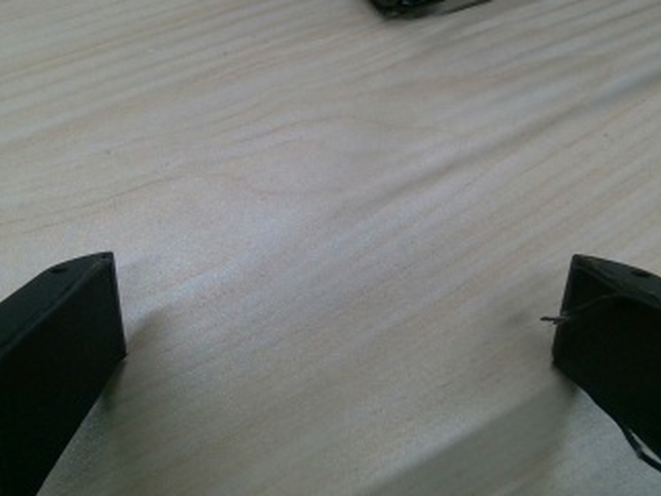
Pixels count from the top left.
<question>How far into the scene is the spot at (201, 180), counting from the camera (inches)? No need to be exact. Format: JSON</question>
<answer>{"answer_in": 5}</answer>
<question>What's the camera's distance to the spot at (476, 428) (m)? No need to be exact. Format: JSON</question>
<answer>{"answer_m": 0.09}</answer>
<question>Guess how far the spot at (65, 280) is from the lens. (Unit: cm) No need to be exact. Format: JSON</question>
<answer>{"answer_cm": 7}</answer>
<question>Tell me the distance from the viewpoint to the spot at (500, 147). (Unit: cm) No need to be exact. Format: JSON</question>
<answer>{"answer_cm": 13}</answer>
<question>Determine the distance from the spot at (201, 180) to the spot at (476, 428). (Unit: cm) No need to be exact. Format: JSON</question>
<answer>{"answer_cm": 9}</answer>
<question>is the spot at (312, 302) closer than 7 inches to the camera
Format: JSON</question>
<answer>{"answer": true}</answer>
